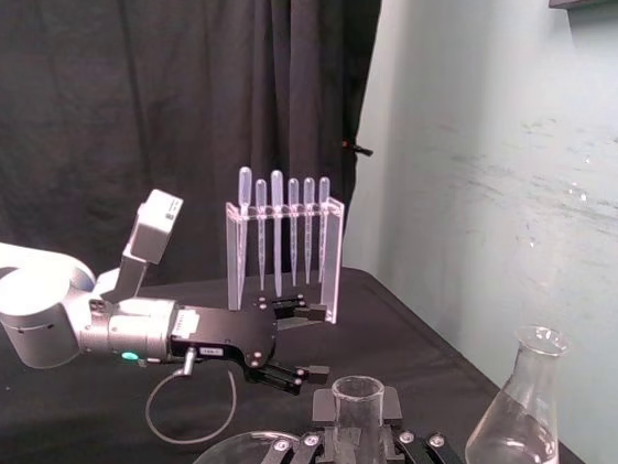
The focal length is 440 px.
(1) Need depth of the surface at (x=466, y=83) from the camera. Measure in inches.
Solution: 37.4 in
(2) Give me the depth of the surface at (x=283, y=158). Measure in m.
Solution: 1.029 m
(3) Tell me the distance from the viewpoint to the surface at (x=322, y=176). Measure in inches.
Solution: 37.0 in
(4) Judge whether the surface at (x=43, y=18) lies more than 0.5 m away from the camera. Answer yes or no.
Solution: yes
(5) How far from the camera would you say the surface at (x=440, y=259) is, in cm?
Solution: 108.9 cm
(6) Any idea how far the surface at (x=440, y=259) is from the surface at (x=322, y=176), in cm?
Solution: 38.8 cm
